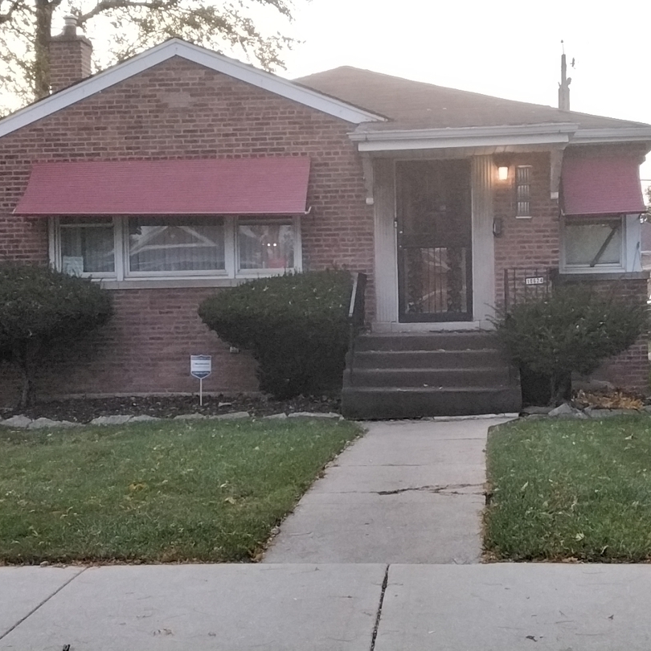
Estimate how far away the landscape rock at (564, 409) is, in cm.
920.3
